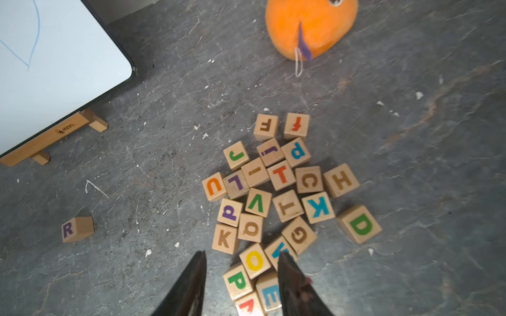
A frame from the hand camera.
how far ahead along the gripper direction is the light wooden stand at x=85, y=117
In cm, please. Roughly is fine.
About 24 centimeters
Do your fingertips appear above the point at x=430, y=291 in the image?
Yes
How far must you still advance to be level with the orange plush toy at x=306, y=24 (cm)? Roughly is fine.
About 20 centimeters
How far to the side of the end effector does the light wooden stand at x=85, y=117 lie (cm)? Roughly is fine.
Left: 28 centimeters
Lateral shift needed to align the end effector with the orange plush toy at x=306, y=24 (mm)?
Right: 74 millimeters
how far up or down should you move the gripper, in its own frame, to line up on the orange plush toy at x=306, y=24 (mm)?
Up: 128 millimeters
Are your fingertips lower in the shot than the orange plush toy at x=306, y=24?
Yes
